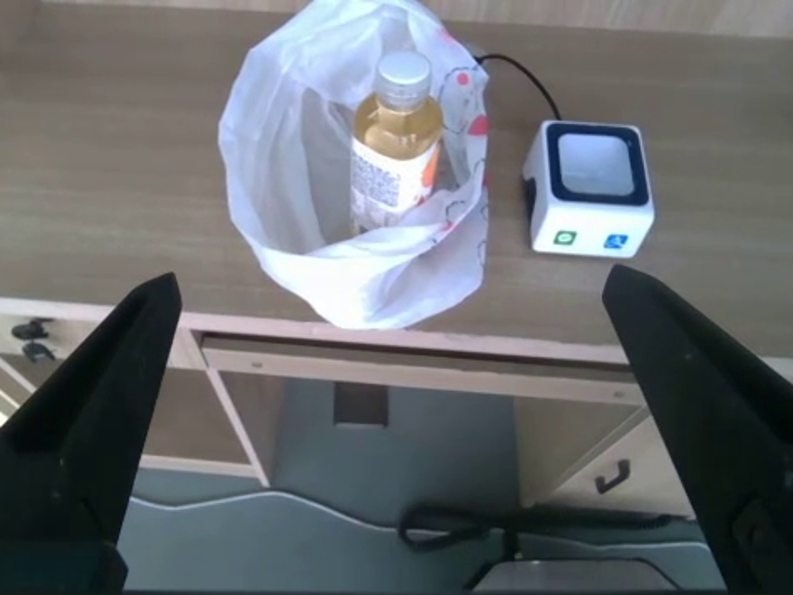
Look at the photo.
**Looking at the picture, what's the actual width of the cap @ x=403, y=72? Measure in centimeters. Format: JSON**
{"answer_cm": 3.6}

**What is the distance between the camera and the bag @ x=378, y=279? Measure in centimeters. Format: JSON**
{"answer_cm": 43.2}

